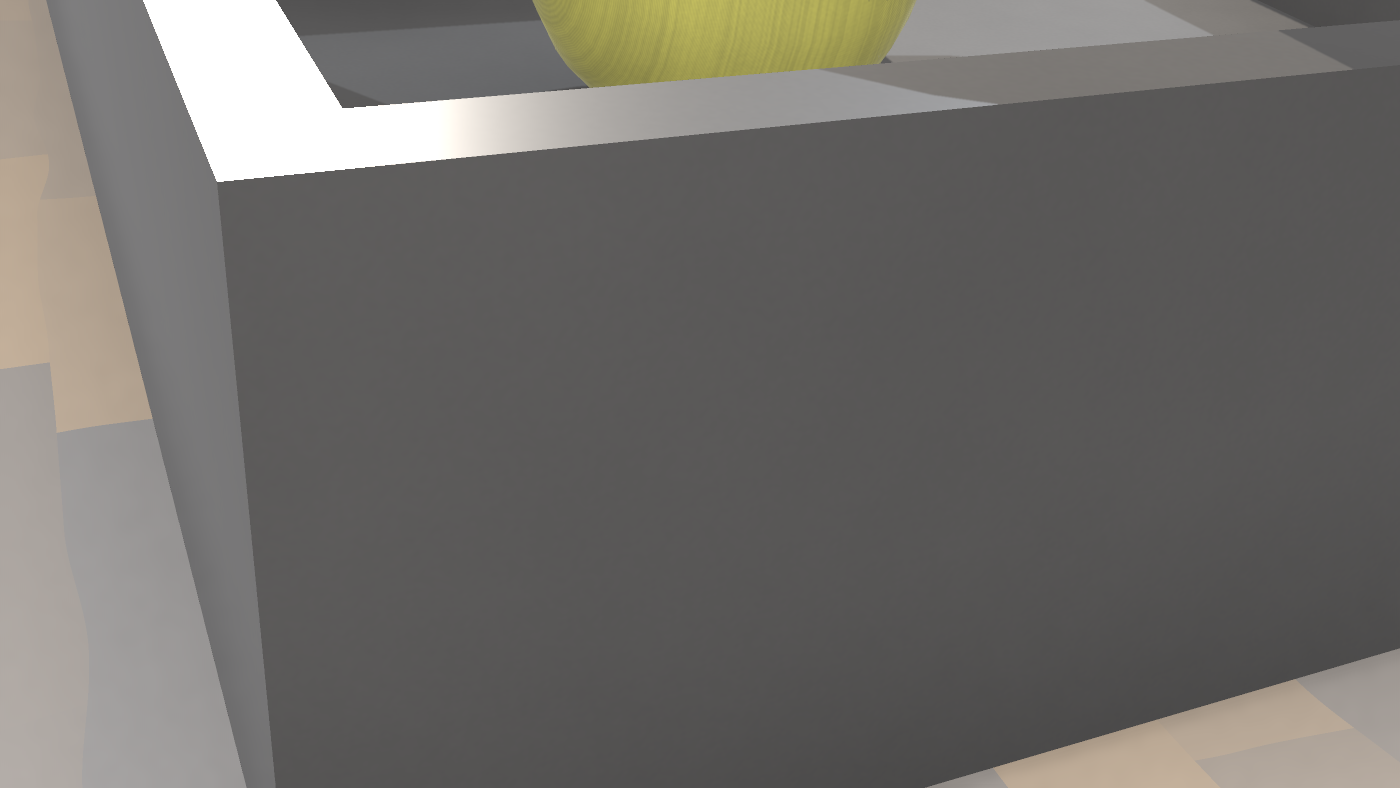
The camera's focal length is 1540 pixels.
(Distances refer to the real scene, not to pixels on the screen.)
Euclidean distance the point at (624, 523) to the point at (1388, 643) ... 107 millimeters
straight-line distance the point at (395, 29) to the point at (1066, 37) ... 155 millimeters
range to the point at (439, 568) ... 118 millimeters
